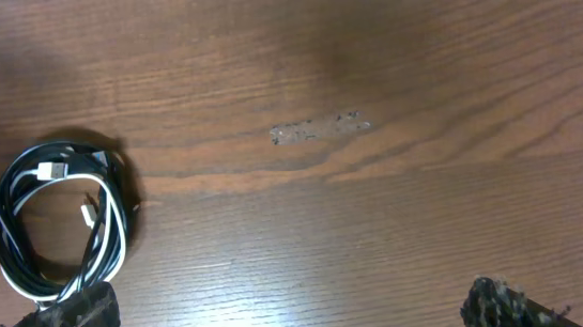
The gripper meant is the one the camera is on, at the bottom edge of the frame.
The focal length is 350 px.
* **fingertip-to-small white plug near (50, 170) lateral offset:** left by 0.189 m
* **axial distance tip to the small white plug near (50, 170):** 0.185 m
